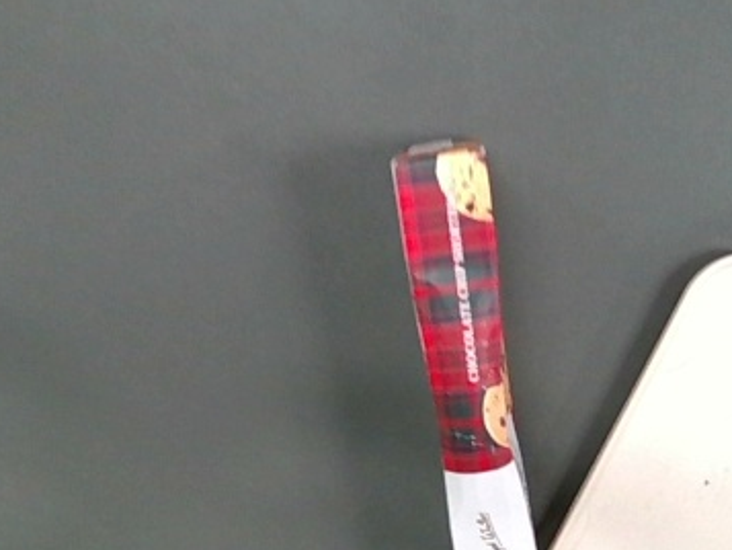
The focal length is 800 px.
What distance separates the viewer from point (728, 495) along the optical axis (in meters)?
0.448

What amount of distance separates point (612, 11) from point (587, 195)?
91 mm

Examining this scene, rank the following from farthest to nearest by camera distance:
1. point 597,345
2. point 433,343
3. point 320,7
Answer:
point 597,345 > point 320,7 > point 433,343

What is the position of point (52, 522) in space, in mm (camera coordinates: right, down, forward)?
(-191, 150, 468)

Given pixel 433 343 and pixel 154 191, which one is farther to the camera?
pixel 154 191

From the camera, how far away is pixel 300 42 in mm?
414

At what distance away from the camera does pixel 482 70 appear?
0.415 meters

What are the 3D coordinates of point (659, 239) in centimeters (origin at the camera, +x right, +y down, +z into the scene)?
(15.6, -1.8, 42.8)

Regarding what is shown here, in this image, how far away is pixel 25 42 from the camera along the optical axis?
418 mm

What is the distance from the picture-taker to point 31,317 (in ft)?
1.459

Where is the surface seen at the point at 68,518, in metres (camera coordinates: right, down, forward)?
(-0.180, 0.147, 0.467)

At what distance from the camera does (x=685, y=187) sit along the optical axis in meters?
0.422

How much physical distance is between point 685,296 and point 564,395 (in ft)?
0.273

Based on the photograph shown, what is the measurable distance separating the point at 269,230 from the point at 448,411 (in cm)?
14.6

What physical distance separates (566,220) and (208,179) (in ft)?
0.628

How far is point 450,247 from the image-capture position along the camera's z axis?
1.126ft

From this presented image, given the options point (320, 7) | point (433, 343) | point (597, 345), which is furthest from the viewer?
point (597, 345)

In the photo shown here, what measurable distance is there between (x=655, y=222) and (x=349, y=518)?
0.239 meters

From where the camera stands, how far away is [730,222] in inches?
16.73

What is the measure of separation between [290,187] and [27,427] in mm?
210

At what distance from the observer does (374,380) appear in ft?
1.465

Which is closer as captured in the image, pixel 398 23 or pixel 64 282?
pixel 398 23

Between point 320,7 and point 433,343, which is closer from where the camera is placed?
point 433,343
